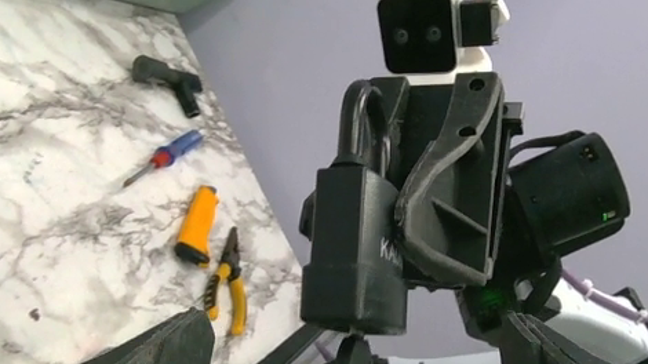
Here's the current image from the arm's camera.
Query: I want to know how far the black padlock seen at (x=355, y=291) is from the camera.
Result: Somewhere near 6.1 inches.
